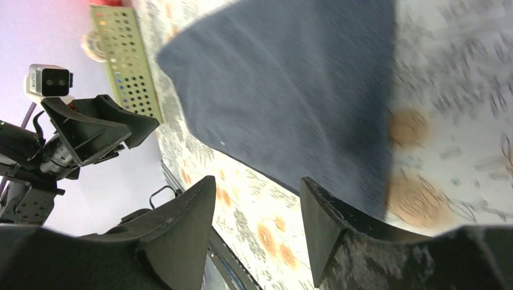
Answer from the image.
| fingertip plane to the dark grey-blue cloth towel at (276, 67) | 9 cm. |
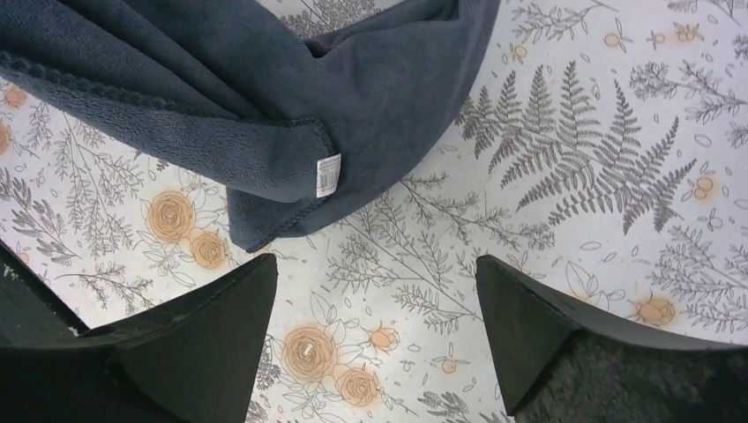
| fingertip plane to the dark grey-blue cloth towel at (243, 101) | 10 cm. |
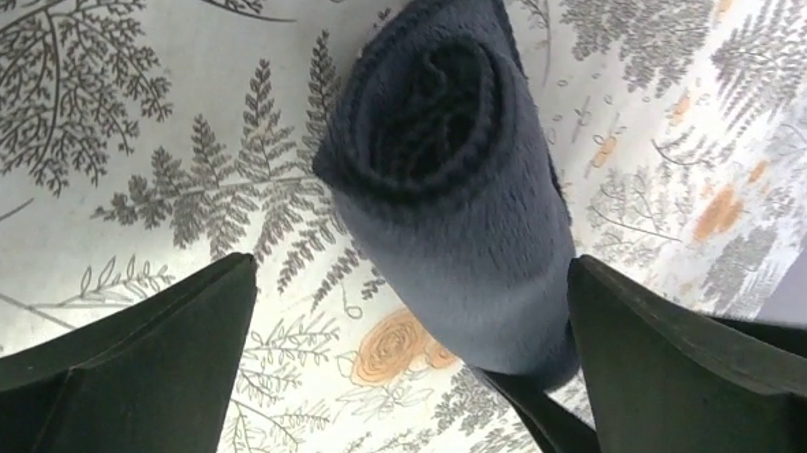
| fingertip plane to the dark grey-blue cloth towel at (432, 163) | 2 cm. |
